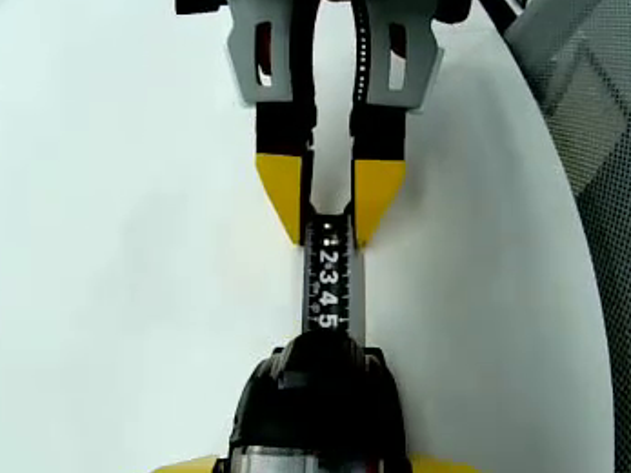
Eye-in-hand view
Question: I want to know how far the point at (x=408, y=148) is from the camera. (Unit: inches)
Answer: 8.7 in.

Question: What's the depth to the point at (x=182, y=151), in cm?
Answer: 23.1 cm.

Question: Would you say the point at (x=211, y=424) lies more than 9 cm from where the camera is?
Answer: Yes.

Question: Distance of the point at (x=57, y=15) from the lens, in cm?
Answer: 40.6 cm.

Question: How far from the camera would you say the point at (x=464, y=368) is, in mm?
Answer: 159 mm.

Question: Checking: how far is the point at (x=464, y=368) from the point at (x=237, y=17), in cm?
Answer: 18.1 cm.

